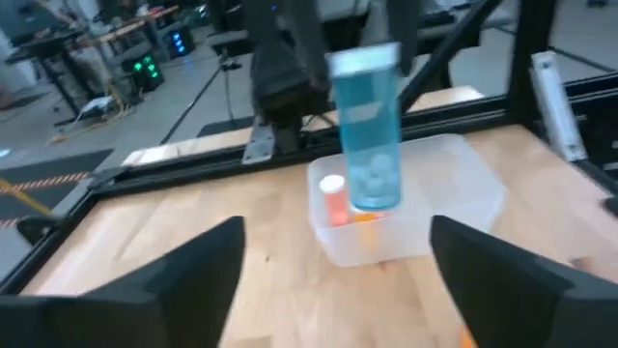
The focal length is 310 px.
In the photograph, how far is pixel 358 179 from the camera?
0.117 m

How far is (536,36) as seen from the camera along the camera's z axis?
1.329 feet

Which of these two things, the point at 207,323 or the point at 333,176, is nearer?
the point at 207,323

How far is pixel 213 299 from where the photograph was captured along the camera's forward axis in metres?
0.082

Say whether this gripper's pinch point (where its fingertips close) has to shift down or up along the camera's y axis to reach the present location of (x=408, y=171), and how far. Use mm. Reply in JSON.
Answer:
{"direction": "up", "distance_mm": 26}

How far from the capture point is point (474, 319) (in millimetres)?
84

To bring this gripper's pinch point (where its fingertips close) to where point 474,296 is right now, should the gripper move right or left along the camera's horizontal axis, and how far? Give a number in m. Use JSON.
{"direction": "right", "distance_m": 0.034}

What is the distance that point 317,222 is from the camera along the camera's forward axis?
0.314 metres

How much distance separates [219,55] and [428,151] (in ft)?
2.485

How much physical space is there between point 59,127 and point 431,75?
4.719m

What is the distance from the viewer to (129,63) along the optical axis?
167.16 inches

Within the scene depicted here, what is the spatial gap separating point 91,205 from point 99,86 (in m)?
4.215

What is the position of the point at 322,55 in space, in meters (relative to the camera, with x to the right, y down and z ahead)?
(0.004, -0.041, 0.106)

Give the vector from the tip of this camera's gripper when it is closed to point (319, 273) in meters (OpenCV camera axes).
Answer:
(-0.002, 0.083, 0.222)

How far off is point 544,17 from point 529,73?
71 mm

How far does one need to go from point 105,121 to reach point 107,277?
409.8 cm

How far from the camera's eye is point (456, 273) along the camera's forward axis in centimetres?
9.2

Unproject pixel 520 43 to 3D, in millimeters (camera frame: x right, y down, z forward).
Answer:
(284, -180, 419)

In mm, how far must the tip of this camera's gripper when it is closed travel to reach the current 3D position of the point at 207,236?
45

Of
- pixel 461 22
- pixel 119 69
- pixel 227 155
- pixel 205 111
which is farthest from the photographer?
pixel 119 69

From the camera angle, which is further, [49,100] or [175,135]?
[49,100]

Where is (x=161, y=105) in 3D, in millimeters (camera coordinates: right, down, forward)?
(-1812, -861, 3765)

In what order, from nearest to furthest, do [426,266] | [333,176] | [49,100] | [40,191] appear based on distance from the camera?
[426,266]
[333,176]
[40,191]
[49,100]

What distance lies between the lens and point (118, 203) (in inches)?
20.95

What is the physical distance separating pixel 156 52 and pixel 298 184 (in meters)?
5.842

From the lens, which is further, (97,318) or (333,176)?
(333,176)

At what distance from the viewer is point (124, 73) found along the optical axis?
4200mm
